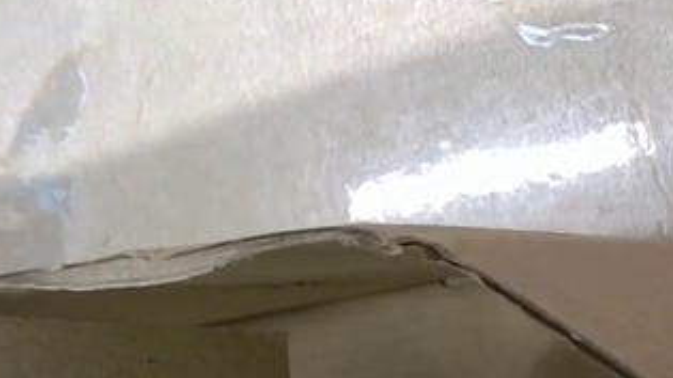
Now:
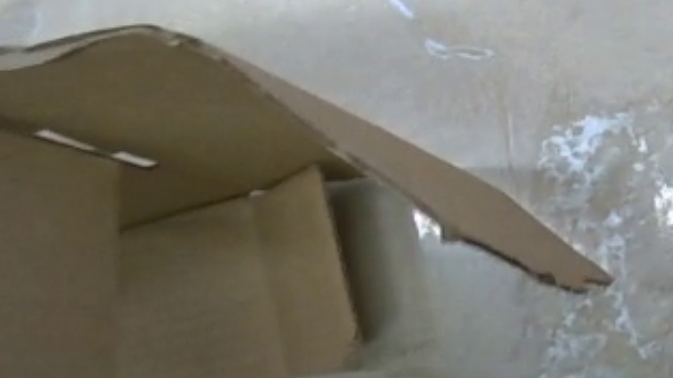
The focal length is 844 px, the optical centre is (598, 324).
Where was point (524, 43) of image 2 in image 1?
[650, 7]
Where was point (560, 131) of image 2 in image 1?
out of view
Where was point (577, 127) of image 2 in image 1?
out of view
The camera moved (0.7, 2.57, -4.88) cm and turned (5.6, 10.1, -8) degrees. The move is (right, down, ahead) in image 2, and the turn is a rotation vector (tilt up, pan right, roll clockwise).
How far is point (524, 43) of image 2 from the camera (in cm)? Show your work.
Match in image 1: (650, 7)
Lens distortion: small
Corrected for the turn = (650, 7) rotated by (-5.6, -10.1, 8) degrees = (539, 98)
Parallax in y = 98 - 43 = 55 px
Pixels from centre = 98 - 324 = -226 px
Depth = (focal length · move down - pixels from centre · move ahead) / parallax = (844 · 2.57 - (-226) · (-4.88)) / 55 = (2169.08 - 1102.88) / 55 = 1066.2 / 55 = 19.4 cm
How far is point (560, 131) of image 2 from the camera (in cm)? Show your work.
Match in image 1: out of view, so can't triangulate
Depth by eye ≈ 19.5 cm
